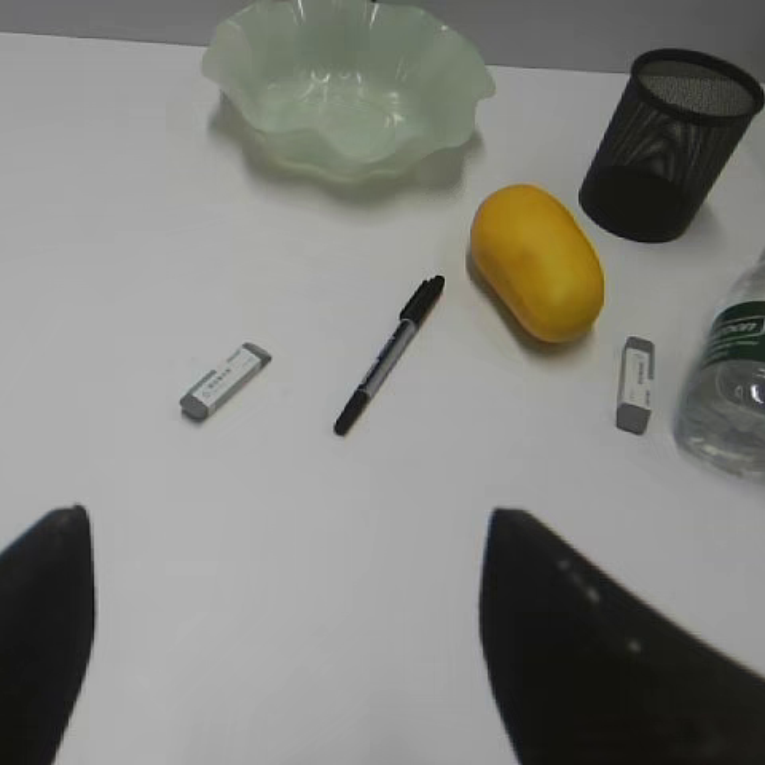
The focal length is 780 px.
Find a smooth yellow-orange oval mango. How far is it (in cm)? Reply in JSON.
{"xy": [531, 251], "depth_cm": 45.9}
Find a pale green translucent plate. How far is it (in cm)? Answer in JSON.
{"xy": [351, 88], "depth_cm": 64.4}
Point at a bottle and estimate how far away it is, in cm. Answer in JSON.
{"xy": [725, 423], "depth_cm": 40.6}
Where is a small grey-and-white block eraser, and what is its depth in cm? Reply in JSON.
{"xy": [233, 373], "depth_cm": 43.2}
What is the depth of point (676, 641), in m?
0.081
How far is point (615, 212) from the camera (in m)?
0.539
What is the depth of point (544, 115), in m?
0.644
